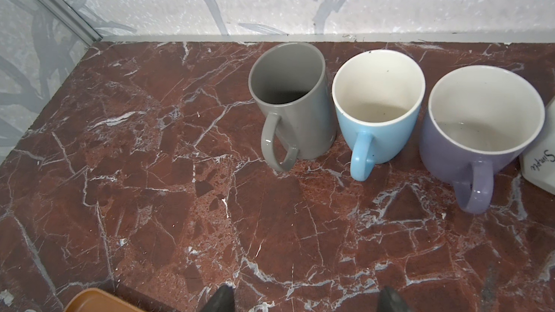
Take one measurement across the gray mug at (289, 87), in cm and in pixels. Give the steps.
Actual size ≈ 13.0 cm
Endpoints: (280, 44), (304, 159)
Apparent size = √((304 - 280)² + (159 - 44)²) = 117 px
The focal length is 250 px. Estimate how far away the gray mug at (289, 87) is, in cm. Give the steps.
Depth = focal length × actual size / apparent size = 250 × 13.0 / 117 = 27.8 cm
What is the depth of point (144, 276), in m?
0.32
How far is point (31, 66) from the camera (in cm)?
56.0
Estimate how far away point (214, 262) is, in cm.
30.7
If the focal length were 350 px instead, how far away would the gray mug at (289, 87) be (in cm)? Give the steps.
Depth = focal length × actual size / apparent size = 350 × 13.0 / 117 = 38.9 cm
